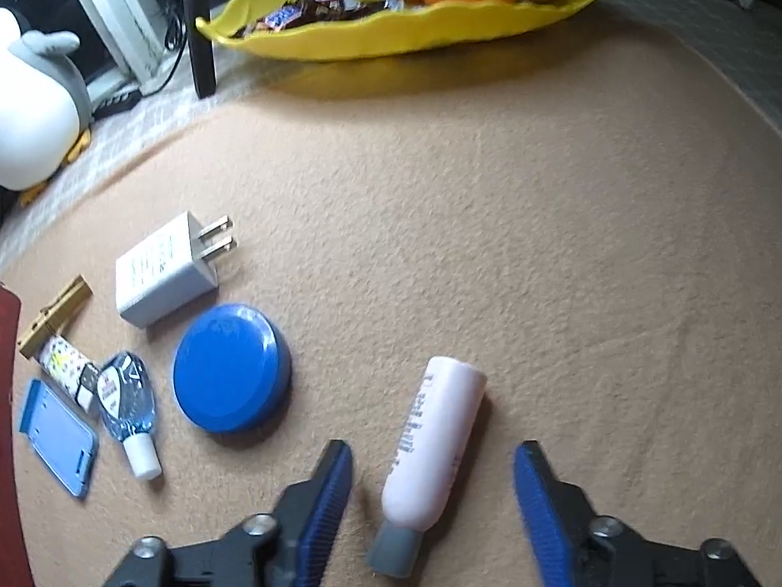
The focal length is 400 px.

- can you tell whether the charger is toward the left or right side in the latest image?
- left
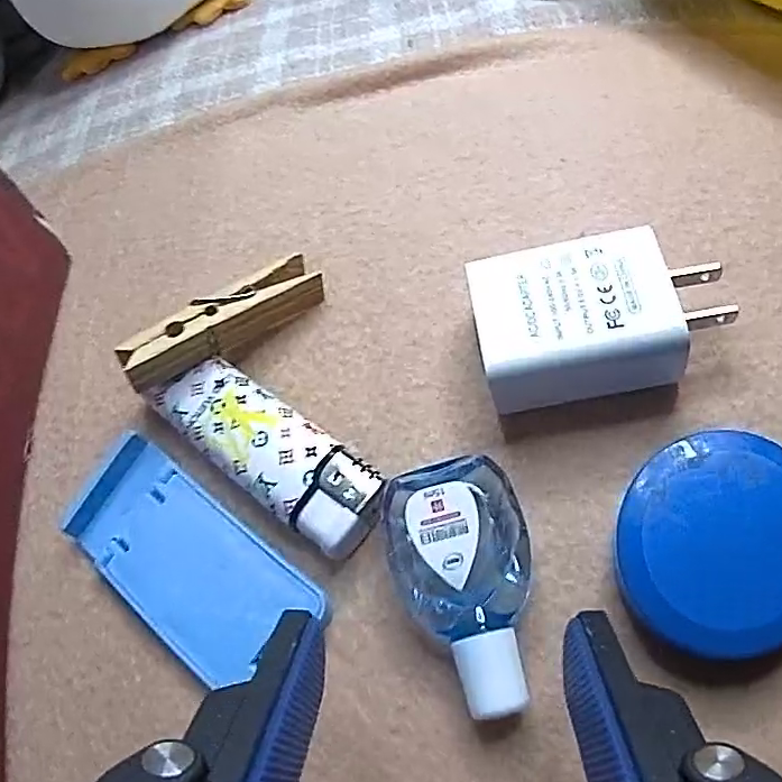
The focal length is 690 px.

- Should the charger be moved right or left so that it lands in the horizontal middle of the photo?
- left
